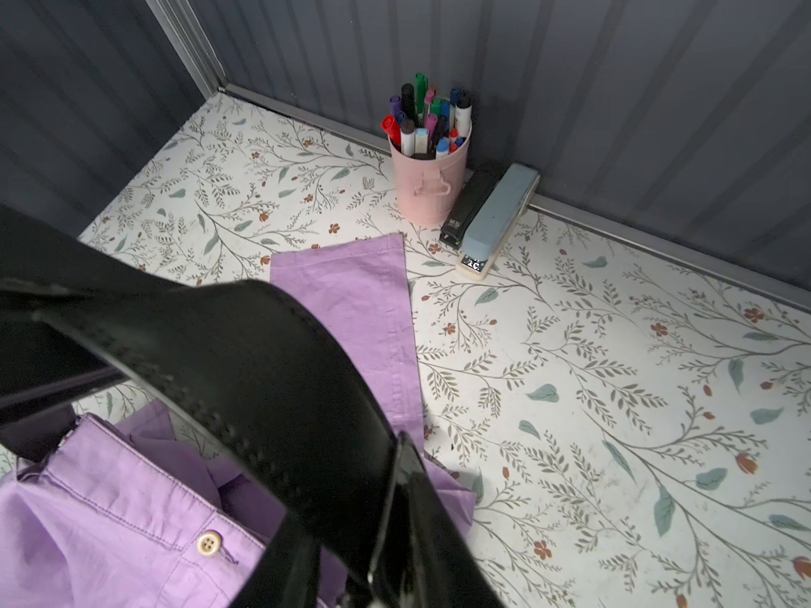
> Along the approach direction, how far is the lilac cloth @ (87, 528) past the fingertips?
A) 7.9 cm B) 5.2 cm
A
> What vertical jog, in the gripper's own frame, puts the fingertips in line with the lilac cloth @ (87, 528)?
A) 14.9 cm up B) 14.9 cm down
B
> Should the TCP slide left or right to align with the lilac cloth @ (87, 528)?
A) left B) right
A
